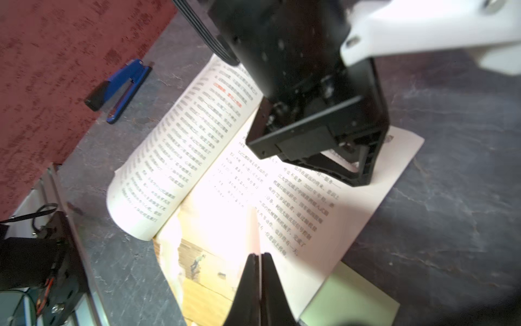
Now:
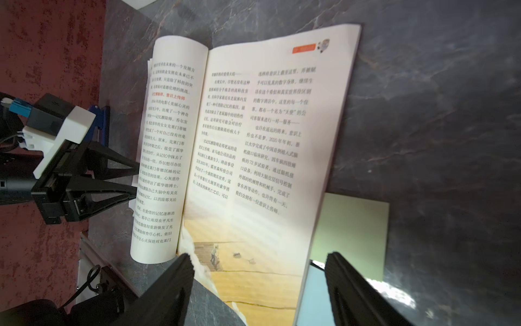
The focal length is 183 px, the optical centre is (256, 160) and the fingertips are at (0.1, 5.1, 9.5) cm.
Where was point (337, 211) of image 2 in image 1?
[345, 284]
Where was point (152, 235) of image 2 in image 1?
[144, 206]
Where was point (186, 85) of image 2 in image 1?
[247, 97]
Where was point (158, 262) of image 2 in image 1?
[133, 235]
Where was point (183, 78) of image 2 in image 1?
[249, 90]
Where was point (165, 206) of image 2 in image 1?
[171, 186]
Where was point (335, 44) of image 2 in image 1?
[398, 143]
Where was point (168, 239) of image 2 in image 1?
[154, 219]
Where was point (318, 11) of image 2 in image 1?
[391, 108]
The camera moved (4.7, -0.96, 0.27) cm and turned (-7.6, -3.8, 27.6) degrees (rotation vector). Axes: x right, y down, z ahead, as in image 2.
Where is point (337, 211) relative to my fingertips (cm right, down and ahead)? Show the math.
Match in image 1: (345, 284)
Lens distortion: small
Corrected for the turn = (345, 284) rotated by (7.6, 3.8, -27.6) degrees = (396, 201)
Disparity in x = 396 - 337 = 59 px
Pixels from centre = 396 - 256 = 140 px
Depth = (focal length * move right - pixels from centre * move ahead) / disparity = (183 * 4.7 - 140 * 0.27) / 59 = (860.1 - 37.8) / 59 = 822.3 / 59 = 13.9 cm
Right of the camera ~ 6.1 cm
Down from the camera ~ 3.6 cm
Offset = (right, down, depth) - fingertips = (6.1, 3.6, 13.9) - (0.1, 5.1, 9.5) = (6.0, -1.5, 4.4) cm
Between the fingers? no
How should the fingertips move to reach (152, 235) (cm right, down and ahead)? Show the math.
Match in image 1: (144, 206)
Lens distortion: small
Corrected for the turn = (144, 206) rotated by (7.6, 3.8, -27.6) degrees = (189, 221)
Disparity in x = 189 - 152 = 37 px
Pixels from centre = 189 - 256 = -67 px
Depth = (focal length * move right - pixels from centre * move ahead) / disparity = (183 * 4.7 - (-67) * 0.27) / 37 = (860.1 - (-18.09)) / 37 = 878.19 / 37 = 23.7 cm
Right of the camera ~ -13.5 cm
Down from the camera ~ 9.0 cm
Offset = (right, down, depth) - fingertips = (-13.5, 9.0, 23.7) - (0.1, 5.1, 9.5) = (-13.6, 3.9, 14.2) cm
Between the fingers? no
